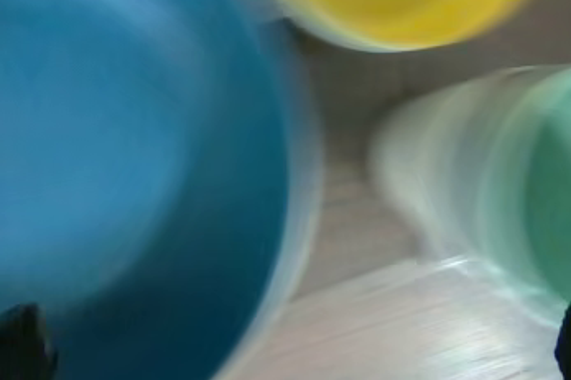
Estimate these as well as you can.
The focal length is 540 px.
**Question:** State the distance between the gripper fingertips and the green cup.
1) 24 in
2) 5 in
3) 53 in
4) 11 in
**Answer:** 2

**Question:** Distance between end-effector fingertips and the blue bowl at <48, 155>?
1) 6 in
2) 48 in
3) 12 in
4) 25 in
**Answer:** 1

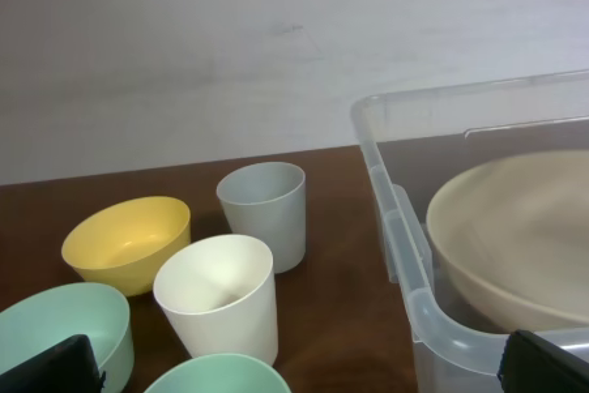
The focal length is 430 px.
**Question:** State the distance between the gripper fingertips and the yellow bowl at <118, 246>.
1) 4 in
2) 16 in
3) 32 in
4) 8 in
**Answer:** 2

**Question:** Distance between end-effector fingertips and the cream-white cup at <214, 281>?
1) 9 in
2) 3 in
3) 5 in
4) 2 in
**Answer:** 1

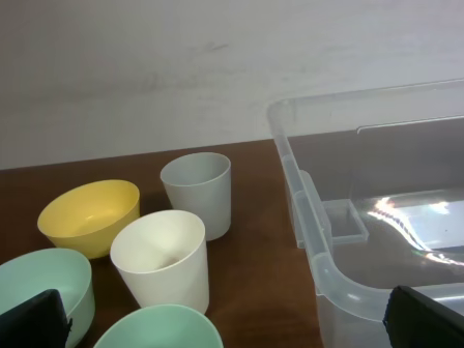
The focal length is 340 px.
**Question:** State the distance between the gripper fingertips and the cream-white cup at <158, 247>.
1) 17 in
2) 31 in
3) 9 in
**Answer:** 3

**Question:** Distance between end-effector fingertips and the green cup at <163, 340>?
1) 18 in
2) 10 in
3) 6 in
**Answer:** 3

